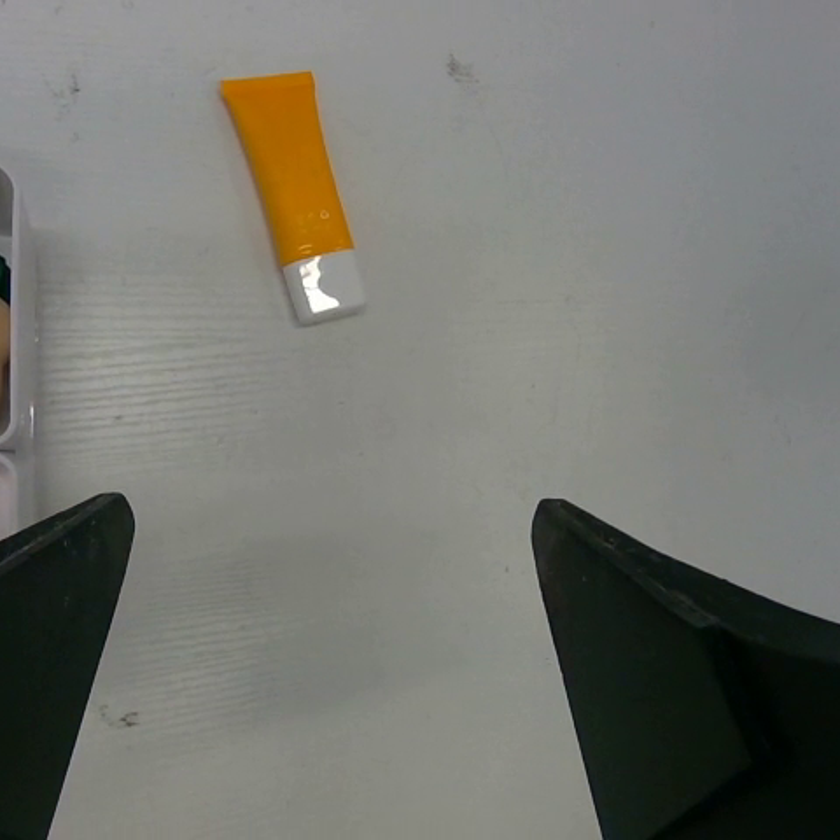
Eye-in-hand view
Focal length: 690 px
**Is the white box located at <16, 263> on the right-hand or left-hand side of the orange tube located at <298, 200> in this picture?**
left

**Is the orange tube located at <298, 200> too wide for fingers limited to a 8 centimeters opening?**
nope

